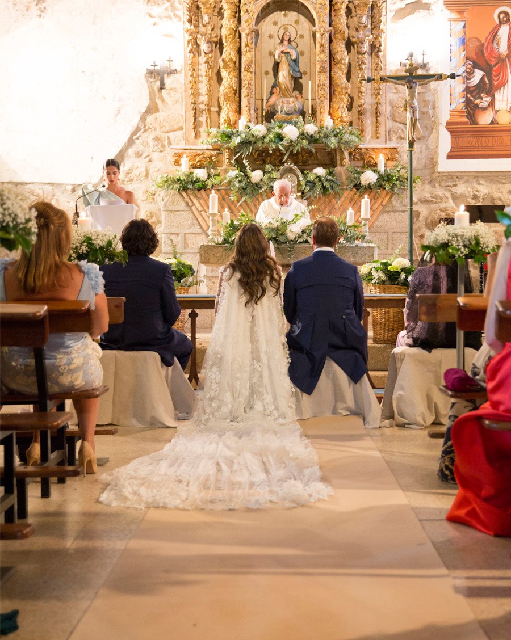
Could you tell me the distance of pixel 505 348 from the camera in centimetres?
323

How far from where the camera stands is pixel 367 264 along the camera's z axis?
7.45m

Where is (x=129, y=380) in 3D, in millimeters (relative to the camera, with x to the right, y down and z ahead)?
(-925, 449, 5664)

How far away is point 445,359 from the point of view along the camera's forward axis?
5508 millimetres

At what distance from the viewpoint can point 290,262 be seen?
7109 mm

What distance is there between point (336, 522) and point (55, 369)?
1.68 metres

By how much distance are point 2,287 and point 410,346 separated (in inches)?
115

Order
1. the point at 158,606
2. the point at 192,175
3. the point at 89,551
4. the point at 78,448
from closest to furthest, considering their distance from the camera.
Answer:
1. the point at 158,606
2. the point at 89,551
3. the point at 78,448
4. the point at 192,175

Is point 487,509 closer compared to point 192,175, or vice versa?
point 487,509

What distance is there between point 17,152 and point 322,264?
6.69m

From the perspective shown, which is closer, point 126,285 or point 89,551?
point 89,551

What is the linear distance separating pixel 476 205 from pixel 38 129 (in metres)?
6.19

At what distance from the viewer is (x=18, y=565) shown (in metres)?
2.98

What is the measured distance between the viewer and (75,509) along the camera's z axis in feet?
12.1

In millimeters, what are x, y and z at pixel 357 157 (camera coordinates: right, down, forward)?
(1411, -2252, 10664)

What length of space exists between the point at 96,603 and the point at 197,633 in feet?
1.40

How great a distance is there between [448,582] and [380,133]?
8871 millimetres

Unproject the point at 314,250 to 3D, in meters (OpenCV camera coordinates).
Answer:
(0.45, -0.53, 5.86)

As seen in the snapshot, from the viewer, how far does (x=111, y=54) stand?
35.7ft

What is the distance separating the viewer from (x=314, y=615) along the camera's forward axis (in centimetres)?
250

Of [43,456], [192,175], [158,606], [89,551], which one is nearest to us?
[158,606]

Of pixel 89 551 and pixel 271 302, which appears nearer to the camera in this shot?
pixel 89 551

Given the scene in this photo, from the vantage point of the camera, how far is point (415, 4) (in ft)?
35.9
